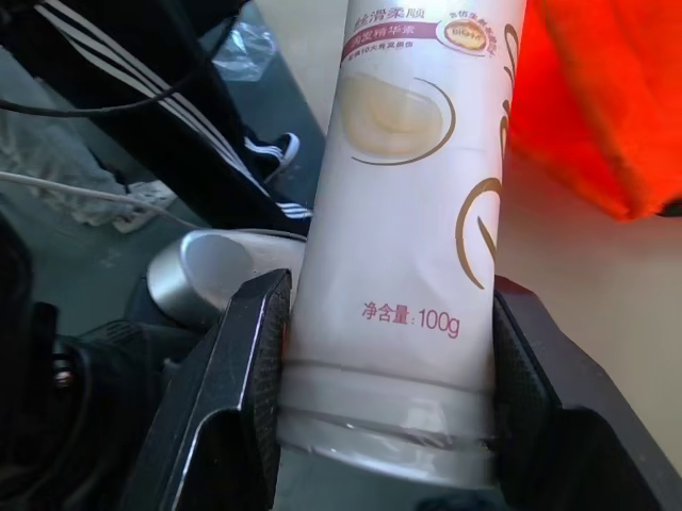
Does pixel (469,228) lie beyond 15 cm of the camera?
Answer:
No.
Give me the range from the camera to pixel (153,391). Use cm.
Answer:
Pixel (153,391) sits about 22.1 cm away.
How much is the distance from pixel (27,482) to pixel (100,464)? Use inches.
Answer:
It comes to 1.2 in.
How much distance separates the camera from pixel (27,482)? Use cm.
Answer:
About 15.1 cm from the camera.
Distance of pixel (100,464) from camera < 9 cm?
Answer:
No.
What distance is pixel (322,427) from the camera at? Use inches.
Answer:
I'd estimate 2.7 in.
